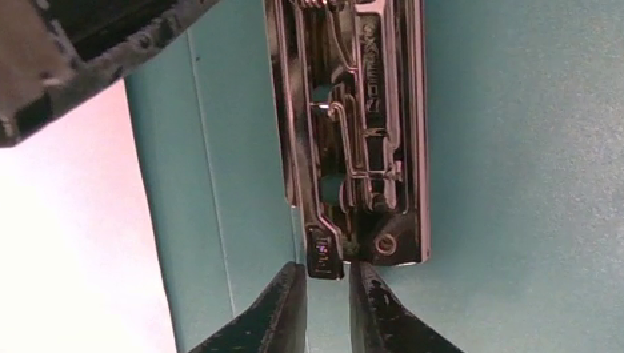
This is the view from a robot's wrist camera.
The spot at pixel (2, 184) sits 16.8 cm from the camera.
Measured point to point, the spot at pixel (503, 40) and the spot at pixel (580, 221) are 4.6 cm apart.
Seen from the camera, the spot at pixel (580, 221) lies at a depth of 13.1 cm.
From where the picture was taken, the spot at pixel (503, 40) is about 12.5 cm away.
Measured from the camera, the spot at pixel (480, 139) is 13.2 cm away.
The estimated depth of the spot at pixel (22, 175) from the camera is 16.5 cm.
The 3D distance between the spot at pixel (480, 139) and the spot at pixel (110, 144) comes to 9.6 cm.
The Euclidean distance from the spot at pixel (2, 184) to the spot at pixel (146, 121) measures 5.3 cm.
